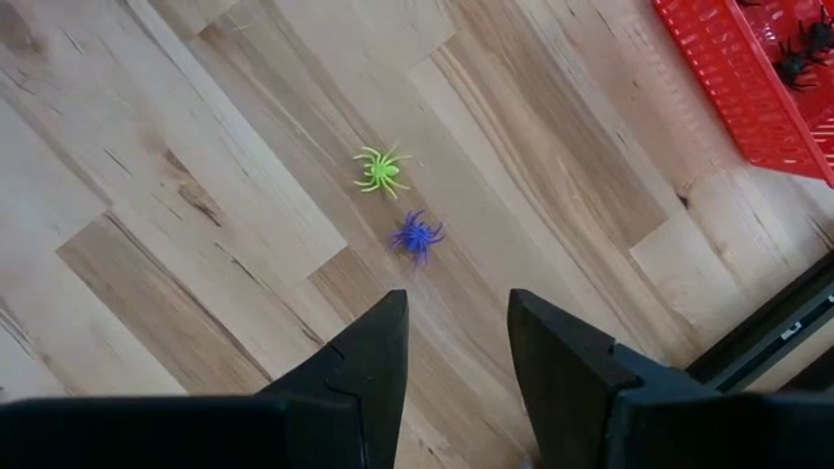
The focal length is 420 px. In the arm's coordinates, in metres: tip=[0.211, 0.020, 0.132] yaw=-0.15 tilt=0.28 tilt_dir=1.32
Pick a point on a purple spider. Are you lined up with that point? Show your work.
Purple spider: at (415, 236)
Spot straight below the gripper: (435, 245)
Offset right in the picture ≈ -0.012 m
Offset up in the picture ≈ 0.005 m
Picture right, in the arm's axes = (cos(yaw), sin(yaw)) = (cos(-0.15), sin(-0.15)) = (0.989, -0.149)
Picture up, in the arm's axes = (-sin(yaw), cos(yaw)) = (0.149, 0.989)
Move = offset right × picture right + offset up × picture up = -0.012 × (0.989, -0.149) + 0.005 × (0.149, 0.989) = (-0.011, 0.007) m
Goal = tip + move = (0.211, 0.020) + (-0.011, 0.007) = (0.200, 0.027) m
Length of the move = √((-0.011)² + 0.007²) = 0.013 m
Lined up (within 0.02 m)? 0.013 < 0.02, so yes
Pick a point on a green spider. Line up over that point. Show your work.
Green spider: at (383, 170)
Spot straight below the gripper: (435, 245)
Offset right in the picture ≈ -0.031 m
Offset up in the picture ≈ 0.045 m
Picture right, in the arm's axes = (cos(yaw), sin(yaw)) = (cos(-0.15), sin(-0.15)) = (0.989, -0.149)
Picture up, in the arm's axes = (-sin(yaw), cos(yaw)) = (0.149, 0.989)
Move = offset right × picture right + offset up × picture up = -0.031 × (0.989, -0.149) + 0.045 × (0.149, 0.989) = (-0.024, 0.049) m
Goal = tip + move = (0.211, 0.020) + (-0.024, 0.049) = (0.187, 0.069) m
Length of the move = √((-0.024)² + 0.049²) = 0.055 m
Lined up before the move (within 0.02 m)? 0.055 ≥ 0.02, so no
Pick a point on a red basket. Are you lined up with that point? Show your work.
Red basket: at (727, 34)
Spot straight below the gripper: (435, 245)
Offset right in the picture ≈ 0.147 m
Offset up in the picture ≈ 0.112 m
Picture right, in the arm's axes = (cos(yaw), sin(yaw)) = (cos(-0.15), sin(-0.15)) = (0.989, -0.149)
Picture up, in the arm's axes = (-sin(yaw), cos(yaw)) = (0.149, 0.989)
Move = offset right × picture right + offset up × picture up = 0.147 × (0.989, -0.149) + 0.112 × (0.149, 0.989) = (0.162, 0.089) m
Goal = tip + move = (0.211, 0.020) + (0.162, 0.089) = (0.373, 0.109) m
Length of the move = √(0.162² + 0.089²) = 0.185 m
Lined up (within 0.02 m)? 0.185 ≥ 0.02, so no
